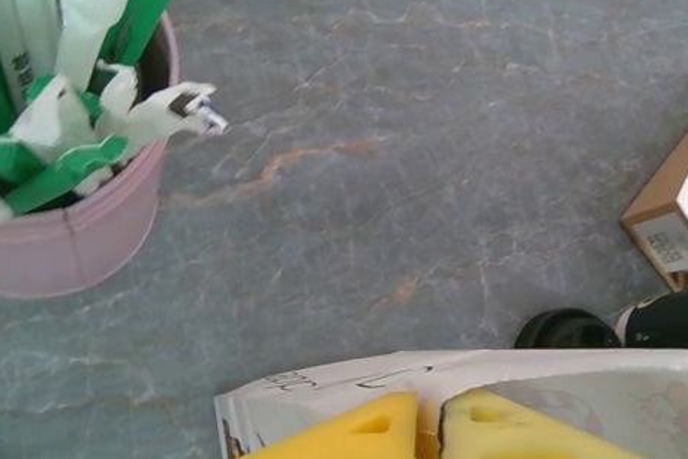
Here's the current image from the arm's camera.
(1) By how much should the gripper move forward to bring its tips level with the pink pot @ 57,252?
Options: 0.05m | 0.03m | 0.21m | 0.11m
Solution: 0.11m
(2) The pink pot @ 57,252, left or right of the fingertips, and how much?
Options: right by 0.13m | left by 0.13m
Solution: left by 0.13m
